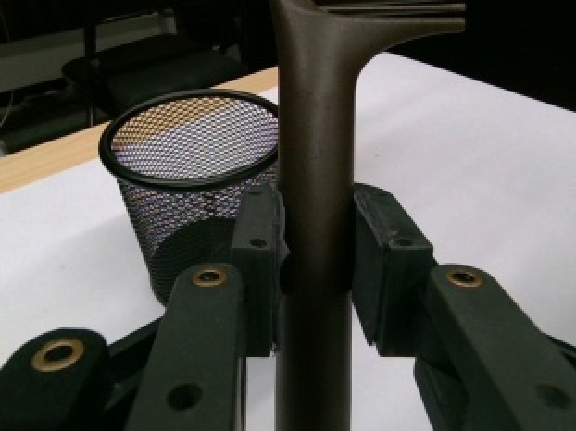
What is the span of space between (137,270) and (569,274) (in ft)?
0.897

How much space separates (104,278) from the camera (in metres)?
0.249

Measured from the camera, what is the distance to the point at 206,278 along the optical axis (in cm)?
7.3

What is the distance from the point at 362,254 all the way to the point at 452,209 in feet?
0.775

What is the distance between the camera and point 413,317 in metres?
0.079

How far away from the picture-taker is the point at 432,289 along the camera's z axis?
0.071 m

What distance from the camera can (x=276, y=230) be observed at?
84 mm

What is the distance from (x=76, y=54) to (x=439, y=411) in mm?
1622

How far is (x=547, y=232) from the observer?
28.2cm

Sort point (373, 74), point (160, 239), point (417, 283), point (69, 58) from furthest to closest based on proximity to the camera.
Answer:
point (69, 58) → point (373, 74) → point (160, 239) → point (417, 283)

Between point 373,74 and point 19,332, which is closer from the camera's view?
point 19,332

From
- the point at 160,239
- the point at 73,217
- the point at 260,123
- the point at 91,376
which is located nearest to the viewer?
the point at 91,376

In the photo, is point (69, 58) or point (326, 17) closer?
point (326, 17)

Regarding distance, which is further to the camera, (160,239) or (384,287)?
(160,239)

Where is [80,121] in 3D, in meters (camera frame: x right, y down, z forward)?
(-0.855, -0.389, 1.654)

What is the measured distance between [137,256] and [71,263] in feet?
0.137

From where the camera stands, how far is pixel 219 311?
0.208ft

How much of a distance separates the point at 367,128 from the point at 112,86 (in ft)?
2.618

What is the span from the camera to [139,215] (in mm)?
187

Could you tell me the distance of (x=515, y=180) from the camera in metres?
0.329

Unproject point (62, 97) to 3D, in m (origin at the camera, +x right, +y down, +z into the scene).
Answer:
(-1.020, -0.535, 1.811)

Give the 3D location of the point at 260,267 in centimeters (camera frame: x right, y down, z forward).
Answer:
(-0.5, 1.0, 7.5)

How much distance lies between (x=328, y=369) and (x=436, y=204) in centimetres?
24.3
